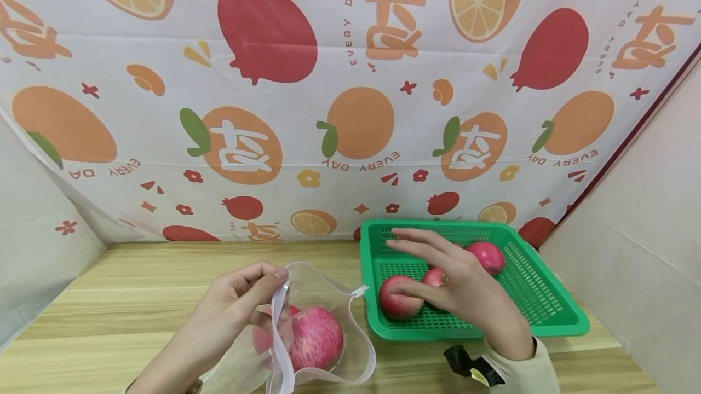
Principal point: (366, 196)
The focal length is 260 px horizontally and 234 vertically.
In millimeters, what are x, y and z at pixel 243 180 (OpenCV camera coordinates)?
(-221, -31, 464)

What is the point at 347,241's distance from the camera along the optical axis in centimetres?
62.7

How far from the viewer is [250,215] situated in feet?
1.743

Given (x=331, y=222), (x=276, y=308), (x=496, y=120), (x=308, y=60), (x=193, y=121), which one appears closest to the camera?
(x=276, y=308)

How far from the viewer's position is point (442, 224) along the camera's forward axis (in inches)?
23.85

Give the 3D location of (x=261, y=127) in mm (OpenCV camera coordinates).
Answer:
(-163, -119, 401)

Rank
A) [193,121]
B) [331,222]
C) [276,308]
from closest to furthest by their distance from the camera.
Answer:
[276,308]
[193,121]
[331,222]

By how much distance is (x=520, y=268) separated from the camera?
0.531 m

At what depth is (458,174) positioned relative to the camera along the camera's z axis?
1.729 ft

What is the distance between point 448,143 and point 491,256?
285mm

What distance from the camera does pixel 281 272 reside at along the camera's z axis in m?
0.275

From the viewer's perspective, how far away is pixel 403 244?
0.289 m

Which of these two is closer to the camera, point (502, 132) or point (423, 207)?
point (502, 132)

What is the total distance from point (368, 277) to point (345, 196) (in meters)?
0.180

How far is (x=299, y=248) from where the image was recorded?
1.953ft

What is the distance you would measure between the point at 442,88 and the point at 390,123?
97 mm

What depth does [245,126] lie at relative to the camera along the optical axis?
1.312 ft

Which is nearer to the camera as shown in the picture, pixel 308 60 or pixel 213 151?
pixel 308 60

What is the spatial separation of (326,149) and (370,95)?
0.120 m

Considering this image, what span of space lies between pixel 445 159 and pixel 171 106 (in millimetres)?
449

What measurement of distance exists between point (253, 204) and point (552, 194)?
2.185 ft

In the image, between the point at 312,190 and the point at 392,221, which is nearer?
the point at 312,190

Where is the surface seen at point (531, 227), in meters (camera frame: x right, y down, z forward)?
(0.430, 0.091, 0.673)
